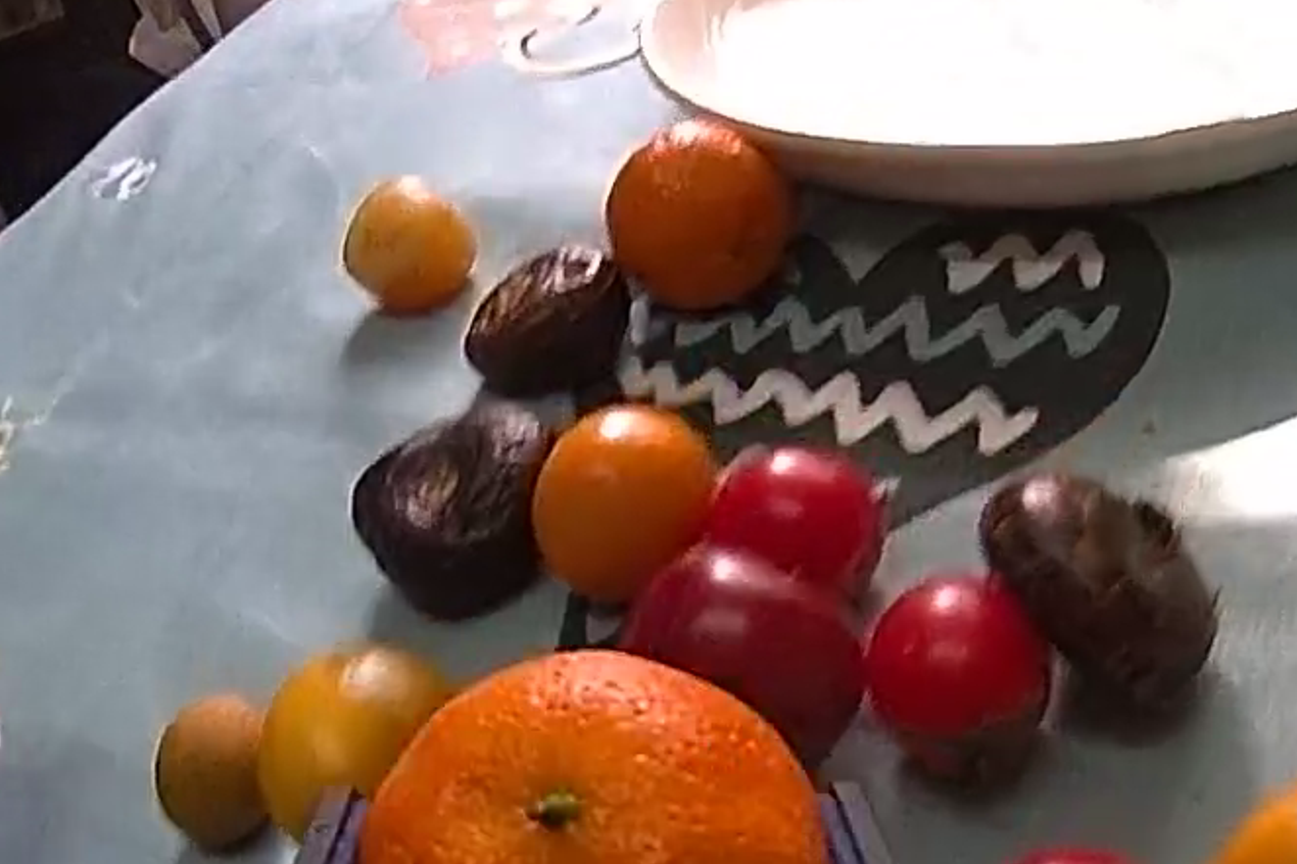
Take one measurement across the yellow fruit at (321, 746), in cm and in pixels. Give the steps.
Physical span: about 3.6 cm
Endpoints: (269, 811), (398, 651)
Apparent span = sqrt((398 - 269)^2 + (811 - 651)^2) = 206 px
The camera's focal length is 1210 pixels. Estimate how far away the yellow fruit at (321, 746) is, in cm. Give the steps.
Distance = focal length * physical span / apparent span = 1210 * 3.6 / 206 = 21.1 cm
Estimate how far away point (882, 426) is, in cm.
25.3
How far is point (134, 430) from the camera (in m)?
0.35
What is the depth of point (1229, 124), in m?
0.23
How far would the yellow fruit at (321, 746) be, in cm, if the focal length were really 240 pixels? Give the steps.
Distance = focal length * physical span / apparent span = 240 * 3.6 / 206 = 4.2 cm
